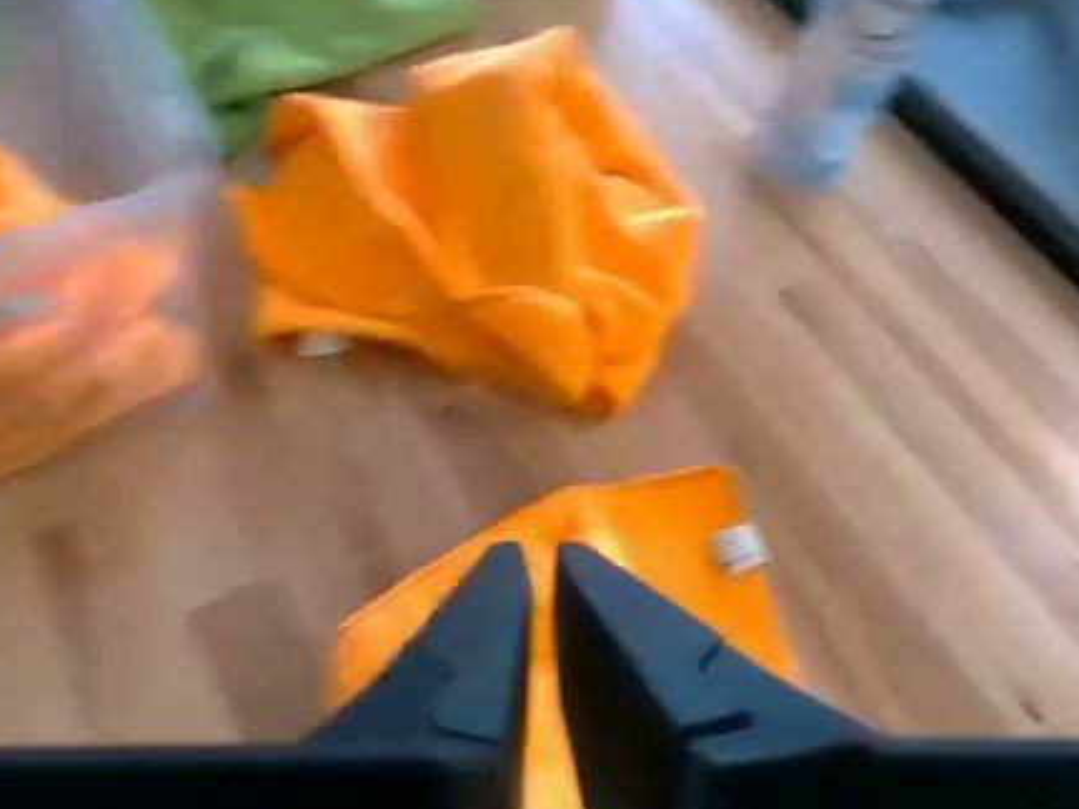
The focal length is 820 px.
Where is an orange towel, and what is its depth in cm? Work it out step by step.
Position in the image: (471, 221)
Endpoints: (274, 151), (693, 247)
Span in the image = sqrt((693 - 274)**2 + (247 - 151)**2) = 430 px
Actual span ~ 24.3 cm
Depth = focal length * actual span / span in the image = 820 * 24.3 / 430 = 46.3 cm
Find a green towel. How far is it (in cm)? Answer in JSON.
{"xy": [266, 38], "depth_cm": 49.2}
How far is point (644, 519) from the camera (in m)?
0.383
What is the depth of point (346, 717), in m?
0.062
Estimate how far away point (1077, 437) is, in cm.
44.3
